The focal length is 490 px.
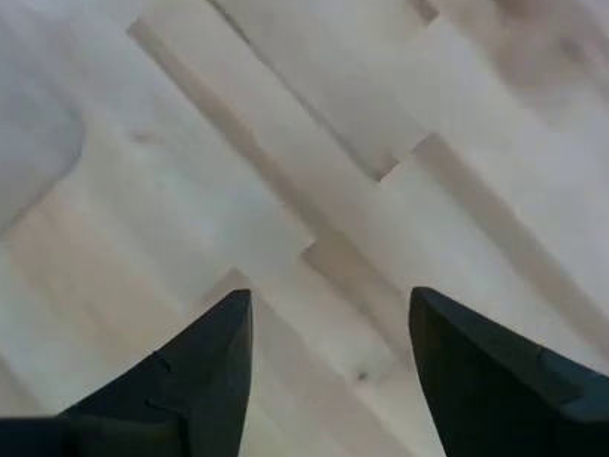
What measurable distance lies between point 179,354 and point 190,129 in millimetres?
211

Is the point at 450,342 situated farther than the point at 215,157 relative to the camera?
No

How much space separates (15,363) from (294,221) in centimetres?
17.8

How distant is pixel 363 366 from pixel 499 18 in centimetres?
20.3

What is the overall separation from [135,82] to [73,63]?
0.117 ft

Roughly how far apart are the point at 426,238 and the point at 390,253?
2.1 cm

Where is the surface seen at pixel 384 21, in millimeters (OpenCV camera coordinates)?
(43, -111, 264)

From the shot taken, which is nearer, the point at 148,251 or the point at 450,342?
the point at 450,342

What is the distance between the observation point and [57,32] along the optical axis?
263mm

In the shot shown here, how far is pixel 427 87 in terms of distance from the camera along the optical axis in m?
0.27

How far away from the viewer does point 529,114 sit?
265mm

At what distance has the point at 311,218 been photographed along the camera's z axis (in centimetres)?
26.7

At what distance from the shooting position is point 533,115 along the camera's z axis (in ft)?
0.87

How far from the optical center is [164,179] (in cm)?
26.6

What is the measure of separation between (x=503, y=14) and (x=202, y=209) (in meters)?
0.20

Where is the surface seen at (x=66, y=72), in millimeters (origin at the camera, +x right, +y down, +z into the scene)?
(-131, -86, 264)

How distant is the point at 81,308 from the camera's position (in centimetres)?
26.9

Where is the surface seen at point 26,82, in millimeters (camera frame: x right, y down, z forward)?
(-154, -80, 264)

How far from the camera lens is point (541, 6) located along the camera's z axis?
26.3 centimetres

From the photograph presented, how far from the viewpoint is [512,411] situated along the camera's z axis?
0.07 metres

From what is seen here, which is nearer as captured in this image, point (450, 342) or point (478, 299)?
point (450, 342)
